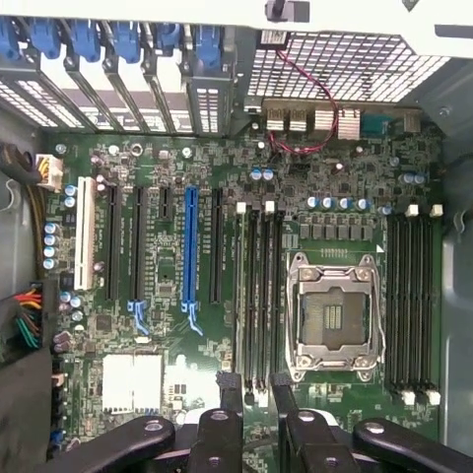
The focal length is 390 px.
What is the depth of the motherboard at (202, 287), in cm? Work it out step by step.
True size ≈ 30.4 cm
Edges: (61, 291), (438, 283)
Apparent size = √((438 - 61)² + (291 - 283)²) = 377 px
Depth = focal length · true size / apparent size = 390 · 30.4 / 377 = 31.4 cm
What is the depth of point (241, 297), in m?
0.310
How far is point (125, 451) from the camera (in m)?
0.089
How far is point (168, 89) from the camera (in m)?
0.224
